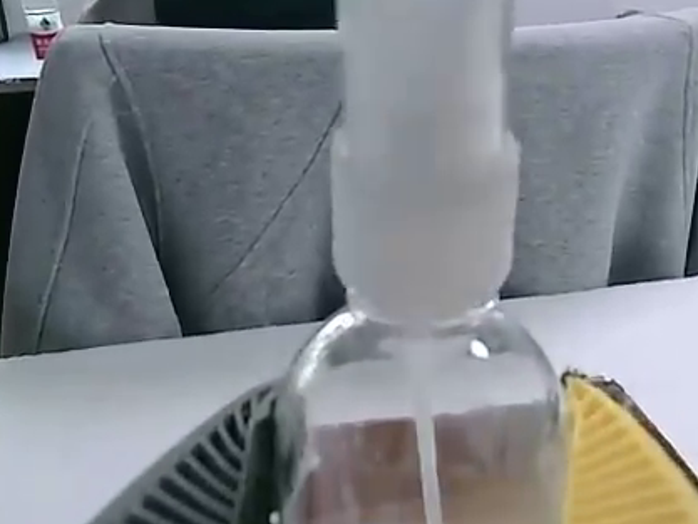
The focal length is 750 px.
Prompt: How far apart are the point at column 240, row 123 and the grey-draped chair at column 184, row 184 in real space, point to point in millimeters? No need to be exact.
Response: 56 millimetres

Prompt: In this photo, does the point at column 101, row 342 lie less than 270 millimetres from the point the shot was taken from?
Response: no

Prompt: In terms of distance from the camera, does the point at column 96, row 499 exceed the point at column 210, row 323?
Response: no

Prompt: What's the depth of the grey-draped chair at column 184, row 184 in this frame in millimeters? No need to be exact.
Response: 493 millimetres

